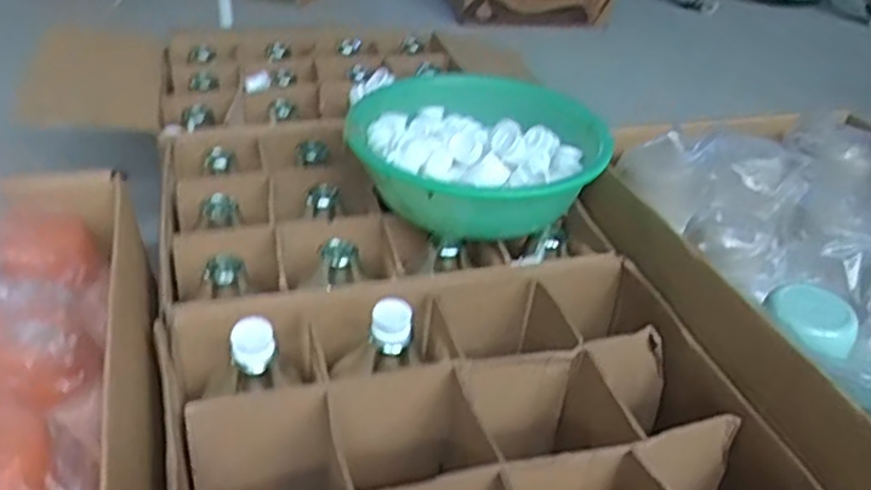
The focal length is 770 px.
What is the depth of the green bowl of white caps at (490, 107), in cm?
107.9
